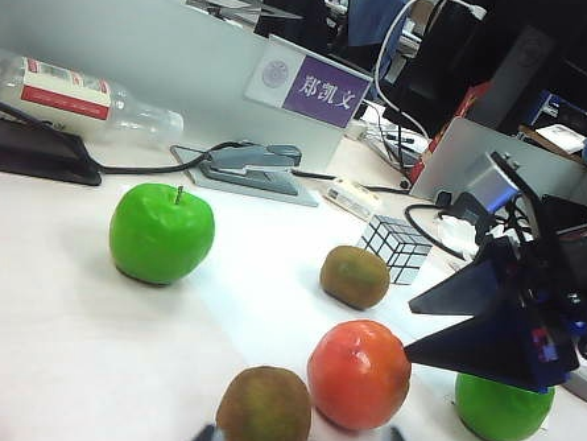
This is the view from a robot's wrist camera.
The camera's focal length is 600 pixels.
If a background remover erased everything farther away than the nearer of the plastic bottle at pixel x=89, y=107 and the kiwi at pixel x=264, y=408, would the plastic bottle at pixel x=89, y=107 be erased? Format: JSON
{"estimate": "yes"}

Which direction, right or left from the camera's perspective, does the plastic bottle at pixel x=89, y=107 travel if someone pushes it directly away from the kiwi? Format: JSON
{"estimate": "left"}

Were the photo reflected across its vertical midline, where would the apple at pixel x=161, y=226 end up, left or right? Format: JSON
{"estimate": "right"}

Seen from the camera, in which direction would pushing the kiwi sideways never bring it nearer to the apple: right or left? Format: JSON
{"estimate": "right"}

To get the plastic bottle at pixel x=89, y=107 sharp after focusing on the kiwi, would the focus have to move farther out? Format: JSON
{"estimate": "yes"}

Turn the image upside down: which of the apple or the kiwi would now appear lower? Format: JSON
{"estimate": "the apple"}

